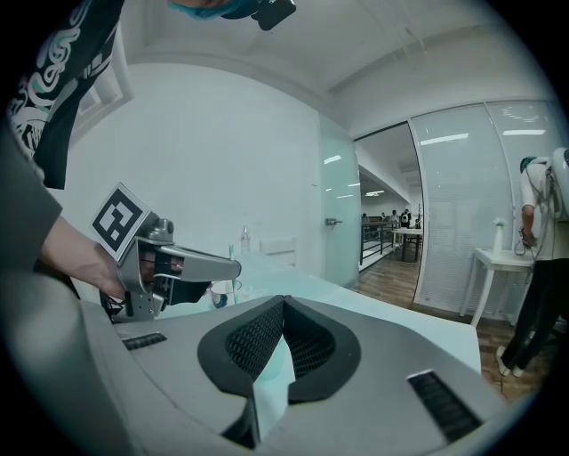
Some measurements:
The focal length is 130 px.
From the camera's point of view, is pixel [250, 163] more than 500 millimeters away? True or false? True.
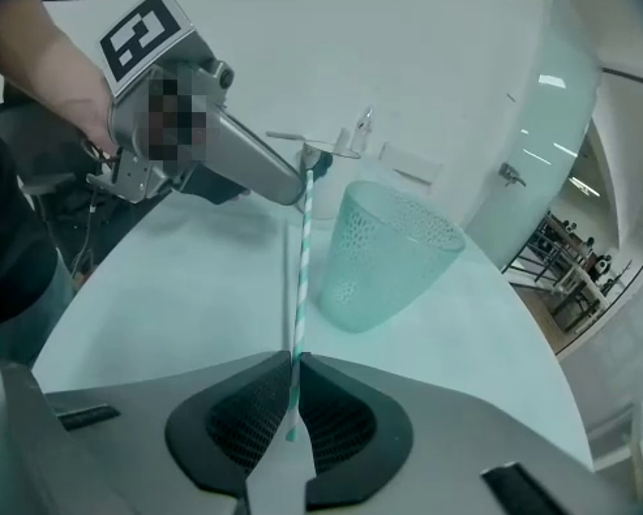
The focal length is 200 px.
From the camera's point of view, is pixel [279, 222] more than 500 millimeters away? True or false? False.
